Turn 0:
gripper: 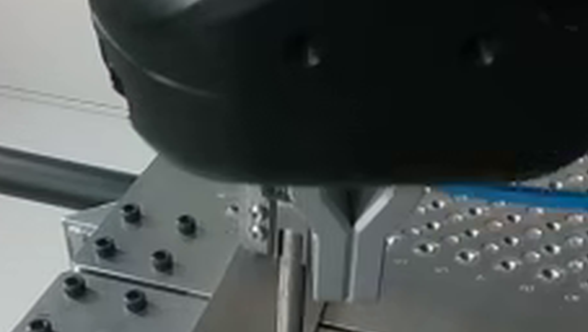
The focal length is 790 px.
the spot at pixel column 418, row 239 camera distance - 15.7 inches
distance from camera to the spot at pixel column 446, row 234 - 15.9 inches
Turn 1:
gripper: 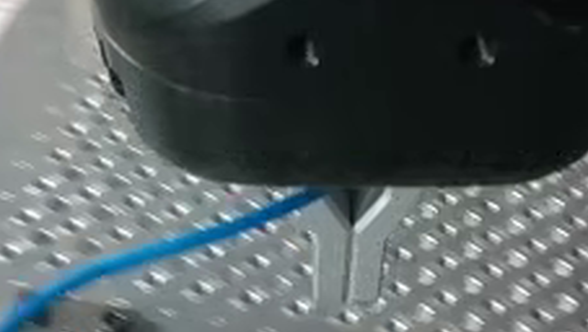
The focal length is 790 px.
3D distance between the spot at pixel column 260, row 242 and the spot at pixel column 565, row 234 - 5.6 inches
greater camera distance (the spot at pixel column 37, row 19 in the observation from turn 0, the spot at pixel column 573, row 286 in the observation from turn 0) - The spot at pixel column 37, row 19 in the observation from turn 0
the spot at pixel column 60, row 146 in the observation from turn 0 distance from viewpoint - 68.9 inches
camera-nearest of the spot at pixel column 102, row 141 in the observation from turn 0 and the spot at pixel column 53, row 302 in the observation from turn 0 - The spot at pixel column 53, row 302 in the observation from turn 0
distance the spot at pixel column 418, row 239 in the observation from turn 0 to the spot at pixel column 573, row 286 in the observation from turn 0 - 3.0 inches
